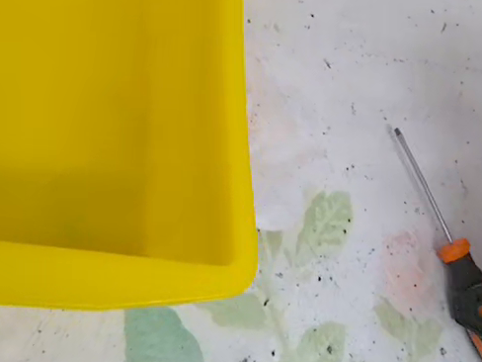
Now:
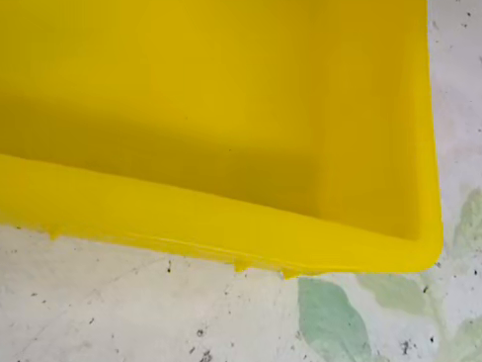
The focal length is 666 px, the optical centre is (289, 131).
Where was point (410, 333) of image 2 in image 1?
[249, 350]
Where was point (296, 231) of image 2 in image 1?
[89, 270]
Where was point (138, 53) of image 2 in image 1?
out of view
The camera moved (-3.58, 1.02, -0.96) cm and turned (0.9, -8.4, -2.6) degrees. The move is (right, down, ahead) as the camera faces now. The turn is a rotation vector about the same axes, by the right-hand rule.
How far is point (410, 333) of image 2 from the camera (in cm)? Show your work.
Same point in image 1: (249, 350)
Lens distortion: small, but non-square pixels can throw off triangulation
Depth by eye ≈ 32.2 cm
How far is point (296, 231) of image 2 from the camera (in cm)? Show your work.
Same point in image 1: (89, 270)
Lens distortion: small, but non-square pixels can throw off triangulation
Depth by eye ≈ 22.3 cm
